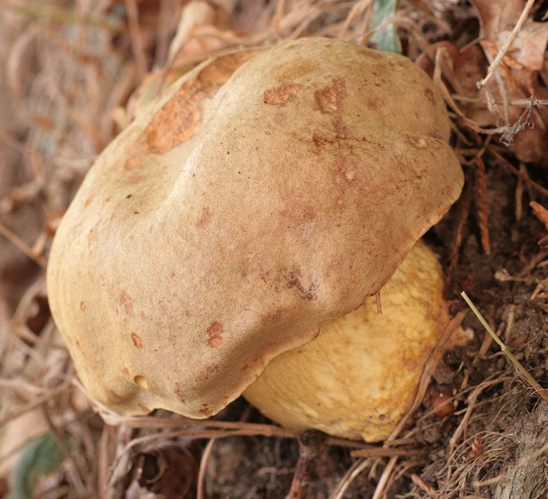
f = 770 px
- longest side of the tan mushroom cap at (245, 219): 9.0 cm.
- longest extent of the thin stick at (483, 205): 2.3 cm.
- the tan mushroom cap at (245, 219) distance from viewpoint: 14.8 cm.
